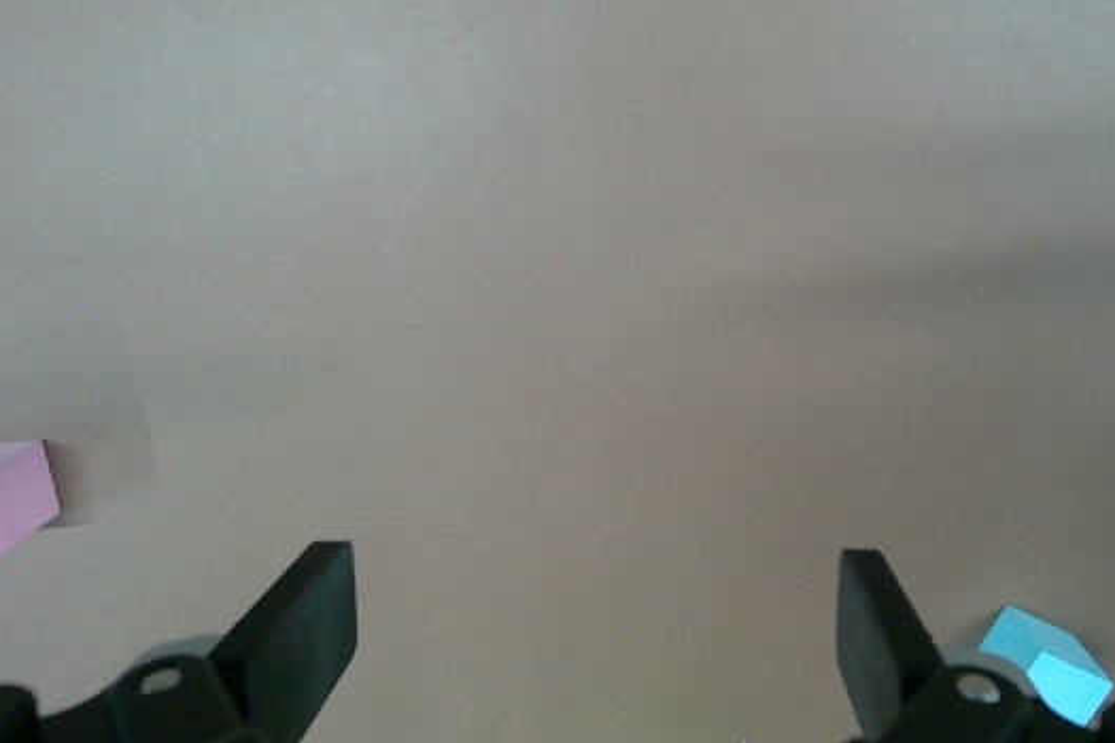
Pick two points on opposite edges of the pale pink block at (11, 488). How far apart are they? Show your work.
Real size ≈ 7.2 cm
Endpoints: (11, 442), (11, 546)
Size in pixels = 546 − 442 = 104 px
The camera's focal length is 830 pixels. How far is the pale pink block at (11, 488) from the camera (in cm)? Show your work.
Depth = focal length × real size / size in pixels = 830 × 7.2 / 104 = 57.5 cm
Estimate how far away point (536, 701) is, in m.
0.649
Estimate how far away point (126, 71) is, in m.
0.545
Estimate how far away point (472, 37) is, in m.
0.544
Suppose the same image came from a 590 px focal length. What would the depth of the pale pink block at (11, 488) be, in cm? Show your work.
Depth = focal length × real size / size in pixels = 590 × 7.2 / 104 = 40.8 cm
